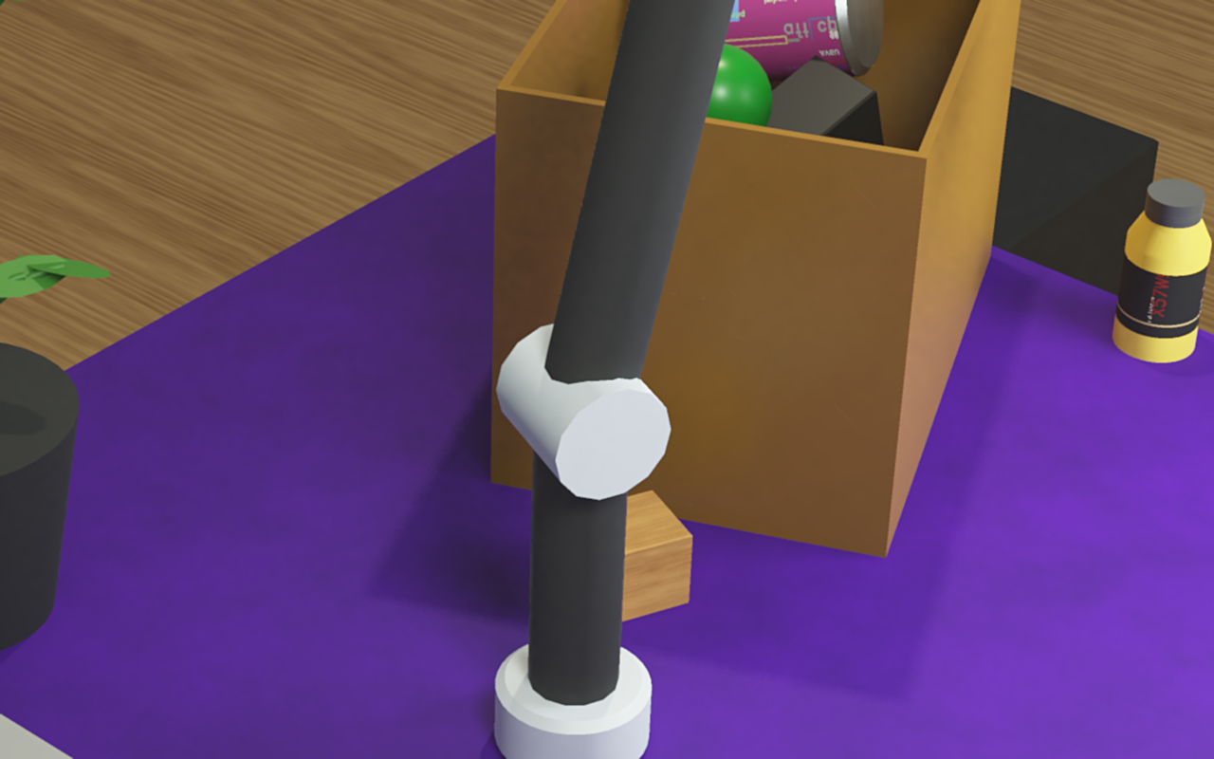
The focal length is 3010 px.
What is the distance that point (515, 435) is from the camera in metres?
1.478

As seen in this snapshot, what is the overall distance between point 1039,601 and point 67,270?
0.480 m

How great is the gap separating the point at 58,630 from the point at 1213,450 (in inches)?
23.20

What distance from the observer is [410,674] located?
1.369 m

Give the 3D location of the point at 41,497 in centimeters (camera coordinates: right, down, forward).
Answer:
(-25.0, 5.2, 133.2)

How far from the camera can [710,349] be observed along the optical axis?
1.420 meters

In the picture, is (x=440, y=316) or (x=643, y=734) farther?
(x=440, y=316)

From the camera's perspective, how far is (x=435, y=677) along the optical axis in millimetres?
1367

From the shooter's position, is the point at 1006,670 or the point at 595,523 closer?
the point at 595,523

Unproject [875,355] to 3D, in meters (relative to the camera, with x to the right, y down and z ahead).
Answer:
(0.125, -0.011, 1.396)

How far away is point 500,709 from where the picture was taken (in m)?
1.309

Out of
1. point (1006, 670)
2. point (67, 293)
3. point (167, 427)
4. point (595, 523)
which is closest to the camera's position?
point (595, 523)

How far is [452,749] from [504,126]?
286 millimetres

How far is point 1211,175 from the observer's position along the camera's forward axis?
3608 mm

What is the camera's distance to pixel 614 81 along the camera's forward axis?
1165 mm

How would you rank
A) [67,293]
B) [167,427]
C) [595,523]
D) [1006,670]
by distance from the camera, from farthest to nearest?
[67,293] > [167,427] > [1006,670] > [595,523]

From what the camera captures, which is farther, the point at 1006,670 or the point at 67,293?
the point at 67,293

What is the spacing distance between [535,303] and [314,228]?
202.9 centimetres

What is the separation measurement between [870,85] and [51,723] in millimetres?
597

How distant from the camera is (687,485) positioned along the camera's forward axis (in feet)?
4.806

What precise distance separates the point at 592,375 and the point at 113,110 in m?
2.538

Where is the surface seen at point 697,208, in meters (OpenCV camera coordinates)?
(0.042, -0.078, 1.381)

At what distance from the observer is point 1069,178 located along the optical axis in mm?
3017
